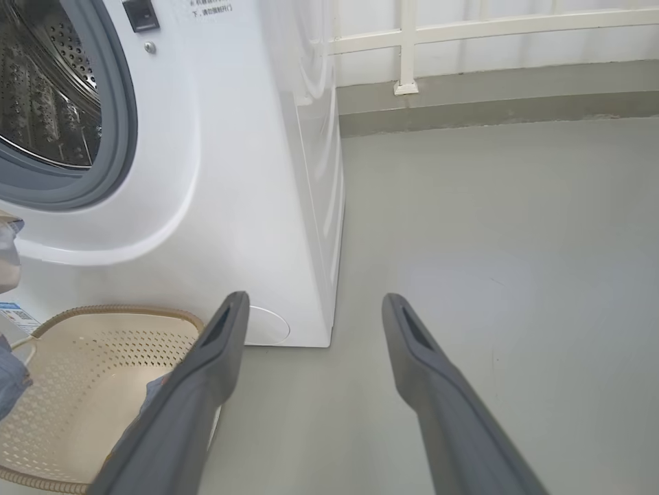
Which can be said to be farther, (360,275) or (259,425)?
(360,275)

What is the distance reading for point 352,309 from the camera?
57.1 cm

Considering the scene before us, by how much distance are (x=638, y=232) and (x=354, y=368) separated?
1.843 ft

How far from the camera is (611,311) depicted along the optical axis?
1.683 feet

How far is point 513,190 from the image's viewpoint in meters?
0.732

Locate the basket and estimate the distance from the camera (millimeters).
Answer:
(71, 384), 487 millimeters

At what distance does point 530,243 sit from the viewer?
0.624 m

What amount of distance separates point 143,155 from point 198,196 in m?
0.069

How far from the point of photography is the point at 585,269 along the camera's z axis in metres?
0.572

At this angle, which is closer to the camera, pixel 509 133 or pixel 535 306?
pixel 535 306

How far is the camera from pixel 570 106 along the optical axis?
89.0cm

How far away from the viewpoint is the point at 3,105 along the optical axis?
0.462 metres

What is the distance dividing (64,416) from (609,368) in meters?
0.780

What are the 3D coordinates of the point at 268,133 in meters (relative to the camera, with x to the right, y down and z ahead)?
(-0.050, -0.094, 0.273)

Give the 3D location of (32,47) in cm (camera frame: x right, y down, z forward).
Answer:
(-49.6, -33.5, 50.4)

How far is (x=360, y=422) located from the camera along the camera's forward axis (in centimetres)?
44.5

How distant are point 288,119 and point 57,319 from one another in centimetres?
45.6

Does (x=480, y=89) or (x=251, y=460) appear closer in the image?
(x=251, y=460)

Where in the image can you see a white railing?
[408,47]
